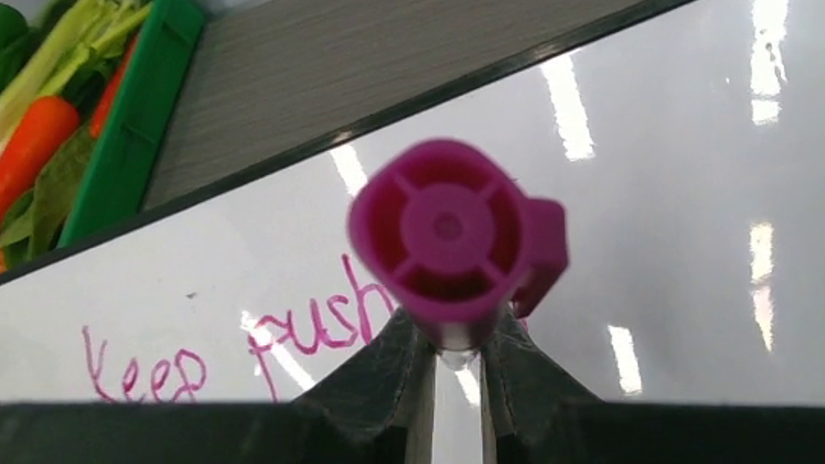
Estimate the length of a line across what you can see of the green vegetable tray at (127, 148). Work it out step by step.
Real size ≈ 5.4 cm
Edges: (112, 108), (165, 129)
Apparent size = √((165 − 112)² + (129 − 108)²) = 57 px
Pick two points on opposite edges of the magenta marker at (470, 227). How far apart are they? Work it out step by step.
Real size ≈ 1.7 cm
Edges: (395, 295), (517, 187)
Apparent size = √((517 − 395)² + (295 − 187)²) = 163 px
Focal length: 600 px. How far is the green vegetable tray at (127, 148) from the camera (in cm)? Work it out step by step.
Depth = focal length × real size / apparent size = 600 × 5.4 / 57 = 56.8 cm
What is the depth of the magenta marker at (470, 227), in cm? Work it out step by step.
Depth = focal length × real size / apparent size = 600 × 1.7 / 163 = 6.3 cm
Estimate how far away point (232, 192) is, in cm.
23.0
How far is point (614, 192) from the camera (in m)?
0.183
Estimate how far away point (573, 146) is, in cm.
18.4
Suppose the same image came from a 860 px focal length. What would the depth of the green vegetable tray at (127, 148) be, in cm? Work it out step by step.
Depth = focal length × real size / apparent size = 860 × 5.4 / 57 = 81.5 cm
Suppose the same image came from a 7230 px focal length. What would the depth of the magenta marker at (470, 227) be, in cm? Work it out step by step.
Depth = focal length × real size / apparent size = 7230 × 1.7 / 163 = 75.4 cm
